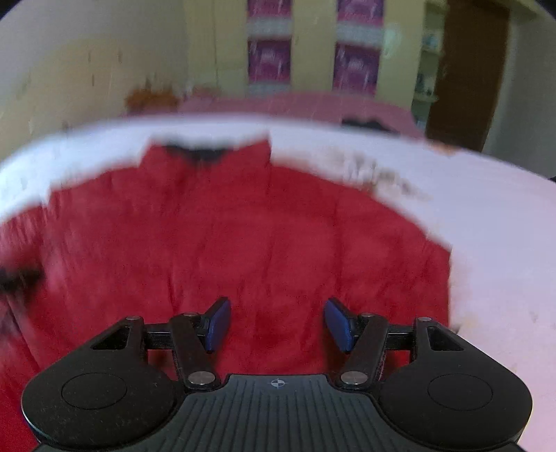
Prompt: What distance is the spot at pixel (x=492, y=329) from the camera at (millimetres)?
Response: Seen from the camera, the spot at pixel (x=492, y=329) lies at a depth of 162 mm.

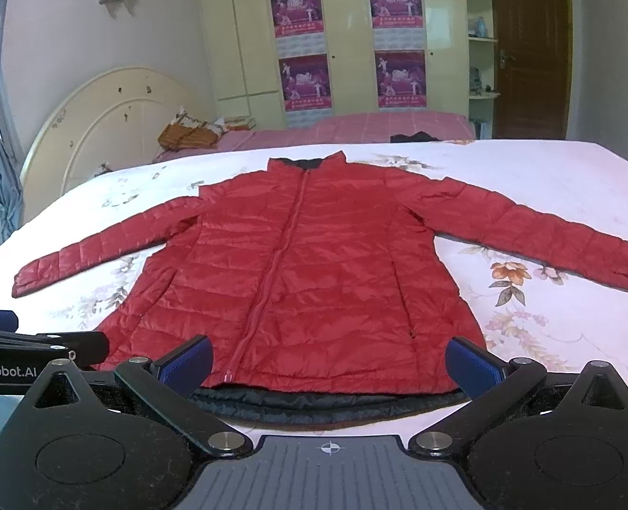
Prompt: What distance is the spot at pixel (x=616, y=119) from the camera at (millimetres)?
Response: Seen from the camera, the spot at pixel (x=616, y=119) lies at a depth of 1942 mm.

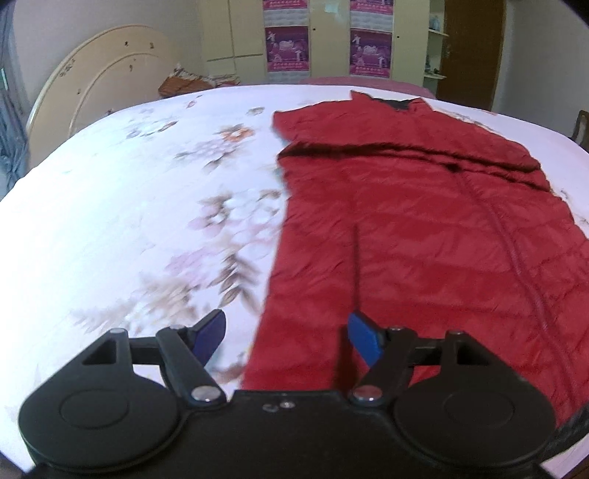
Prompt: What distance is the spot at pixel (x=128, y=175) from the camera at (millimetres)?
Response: Seen from the camera, the spot at pixel (x=128, y=175) lies at a depth of 341 mm.

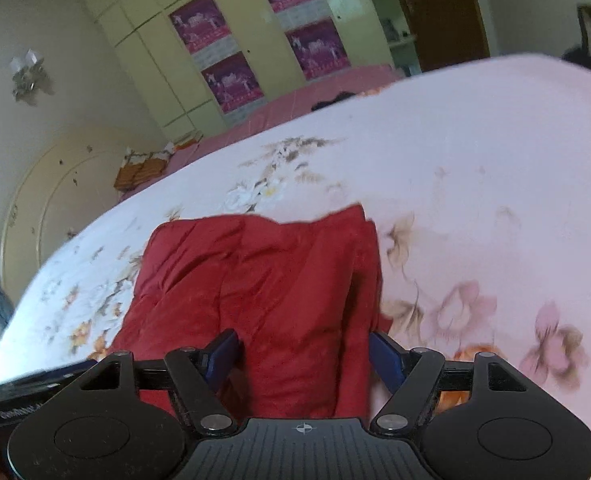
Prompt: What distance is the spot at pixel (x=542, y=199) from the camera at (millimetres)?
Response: Seen from the camera, the spot at pixel (x=542, y=199) lies at a depth of 243 mm.

